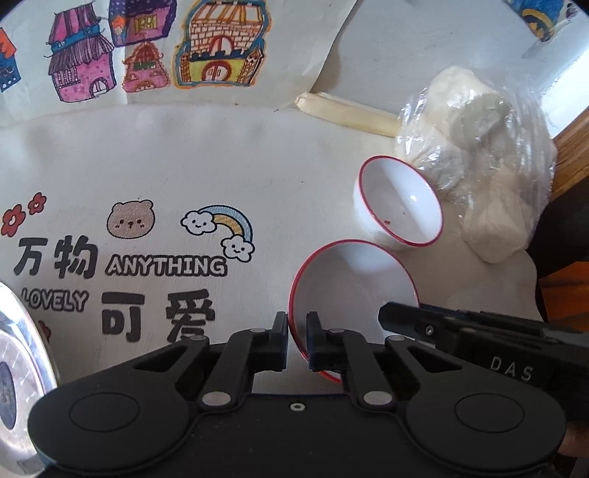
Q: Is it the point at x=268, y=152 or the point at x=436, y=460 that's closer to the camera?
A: the point at x=436, y=460
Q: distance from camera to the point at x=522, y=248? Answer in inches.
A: 8.3 inches
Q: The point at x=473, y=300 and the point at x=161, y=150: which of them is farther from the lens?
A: the point at x=473, y=300
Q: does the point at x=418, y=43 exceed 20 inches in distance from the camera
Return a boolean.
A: false
